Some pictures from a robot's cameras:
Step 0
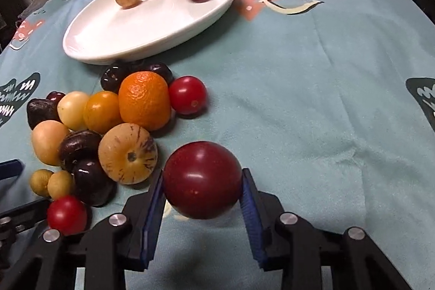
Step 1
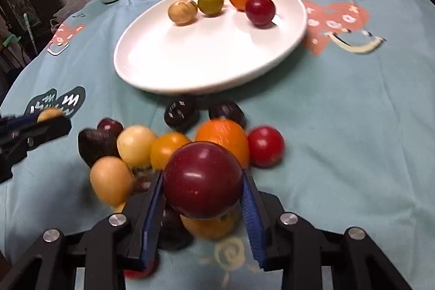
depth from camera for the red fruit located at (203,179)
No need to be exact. 10 cm
